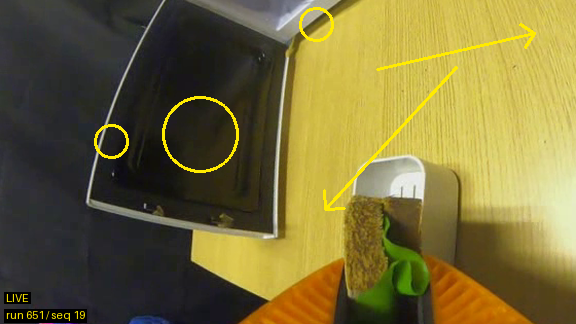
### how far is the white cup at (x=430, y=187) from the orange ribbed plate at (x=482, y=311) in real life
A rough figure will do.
0.11 meters

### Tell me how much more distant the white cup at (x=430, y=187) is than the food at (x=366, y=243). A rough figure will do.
0.06 meters

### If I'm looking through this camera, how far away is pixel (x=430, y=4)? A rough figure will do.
0.28 meters

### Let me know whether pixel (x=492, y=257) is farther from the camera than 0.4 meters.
No

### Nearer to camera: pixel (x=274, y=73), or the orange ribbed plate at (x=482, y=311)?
The orange ribbed plate at (x=482, y=311)

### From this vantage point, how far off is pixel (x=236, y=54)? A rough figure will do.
0.45 meters

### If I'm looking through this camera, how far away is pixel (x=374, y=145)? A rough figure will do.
0.30 meters

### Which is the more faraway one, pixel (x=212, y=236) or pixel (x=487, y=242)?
Pixel (x=212, y=236)

